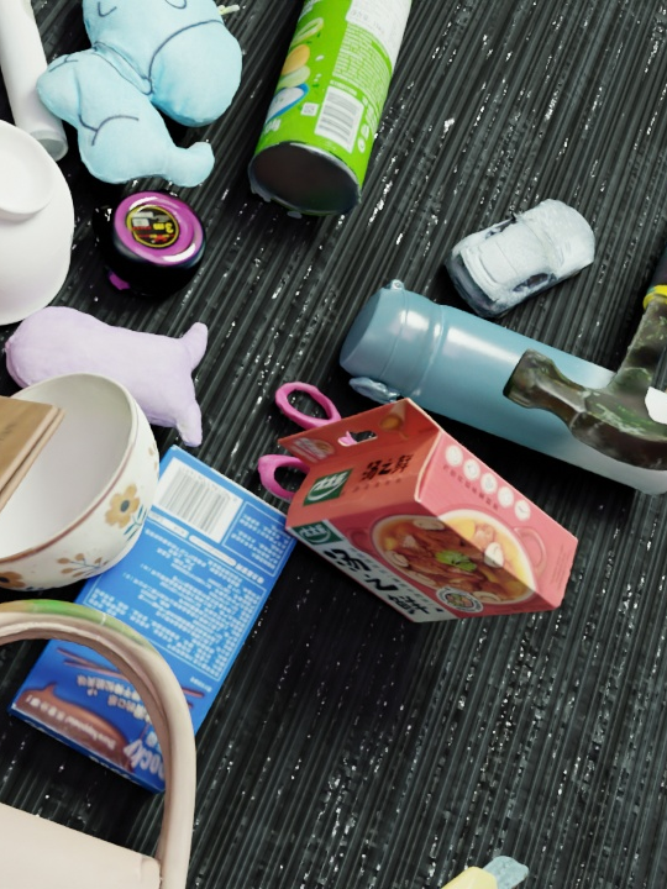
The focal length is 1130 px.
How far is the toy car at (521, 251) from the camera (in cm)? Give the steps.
Opposite edges: (457, 292), (588, 222)
True span ≈ 9.7 cm
Span in pixels = √((588 − 457)² + (292 − 222)²) = 149 px
Depth = focal length × true span / span in pixels = 1130 × 9.7 / 149 = 73.6 cm
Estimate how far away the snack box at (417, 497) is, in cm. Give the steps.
Opposite edges: (315, 427), (538, 612)
True span ≈ 14.9 cm
Span in pixels = √((538 − 315)² + (612 − 427)²) = 290 px
Depth = focal length × true span / span in pixels = 1130 × 14.9 / 290 = 58.1 cm
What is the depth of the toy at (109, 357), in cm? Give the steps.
Opposite edges: (5, 363), (194, 385)
True span ≈ 10.2 cm
Span in pixels = √((194 − 5)² + (385 − 363)²) = 190 px
Depth = focal length × true span / span in pixels = 1130 × 10.2 / 190 = 60.7 cm
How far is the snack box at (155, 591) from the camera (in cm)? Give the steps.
Opposite edges: (241, 485), (80, 751)
True span ≈ 15.8 cm
Span in pixels = √((241 − 80)² + (751 − 485)²) = 311 px
Depth = focal length × true span / span in pixels = 1130 × 15.8 / 311 = 57.4 cm
